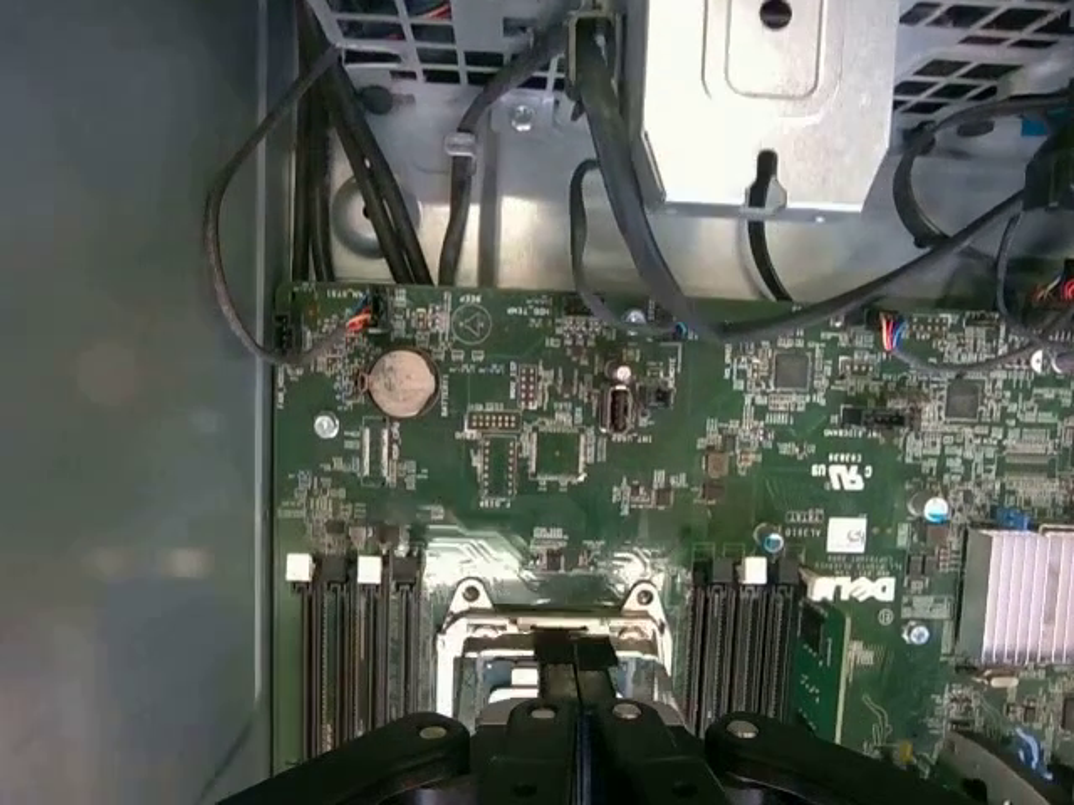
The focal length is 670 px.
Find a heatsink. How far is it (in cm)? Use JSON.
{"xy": [1016, 591], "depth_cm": 21.3}
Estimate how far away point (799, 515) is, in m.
0.219
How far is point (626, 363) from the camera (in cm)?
21.2
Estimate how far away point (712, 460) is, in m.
0.214
